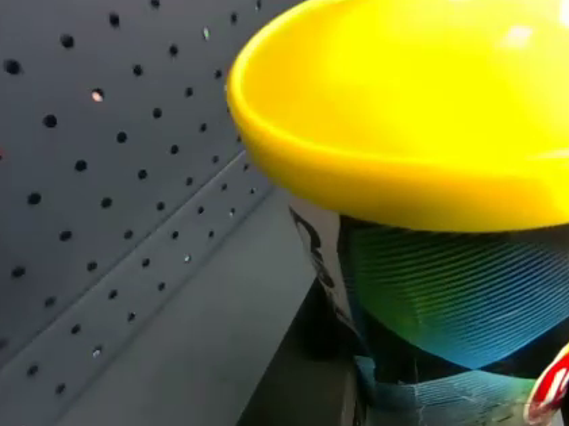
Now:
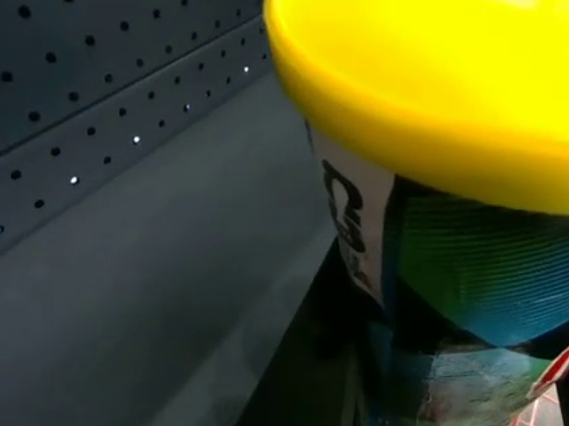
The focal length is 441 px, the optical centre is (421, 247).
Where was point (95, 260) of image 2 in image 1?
[196, 375]
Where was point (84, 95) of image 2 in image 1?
[173, 206]
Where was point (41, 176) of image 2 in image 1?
[136, 293]
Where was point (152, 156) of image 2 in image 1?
[230, 250]
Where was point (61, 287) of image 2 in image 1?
[168, 410]
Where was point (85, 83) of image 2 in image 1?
[174, 194]
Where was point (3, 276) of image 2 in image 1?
[110, 403]
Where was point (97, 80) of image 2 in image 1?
[185, 189]
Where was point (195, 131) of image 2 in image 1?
[267, 218]
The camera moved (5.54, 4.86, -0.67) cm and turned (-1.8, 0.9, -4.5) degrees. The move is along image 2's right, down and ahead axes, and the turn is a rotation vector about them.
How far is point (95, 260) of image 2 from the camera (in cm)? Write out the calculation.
Same point in image 1: (196, 375)
Lens distortion: small
With the camera's turn undone = (196, 375) rotated by (1.8, -0.9, 4.5) degrees = (180, 343)
Disparity in x = 180 - 95 = 85 px
Pixels from centre = 180 - 421 = -241 px
Depth = (focal length * move right - pixels from centre * move ahead) / disparity = (441 * 5.54 - (-241) * (-0.67)) / 85 = (2443.14 - 161.47) / 85 = 2281.67 / 85 = 26.8 cm
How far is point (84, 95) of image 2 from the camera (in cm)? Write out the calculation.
Same point in image 1: (173, 206)
Lens distortion: small
With the camera's turn undone = (173, 206) rotated by (1.8, -0.9, 4.5) degrees = (167, 172)
Disparity in x = 167 - 84 = 83 px
Pixels from centre = 167 - 421 = -254 px
Depth = (focal length * move right - pixels from centre * move ahead) / disparity = (441 * 5.54 - (-254) * (-0.67)) / 83 = (2443.14 - 170.18) / 83 = 2272.96 / 83 = 27.4 cm
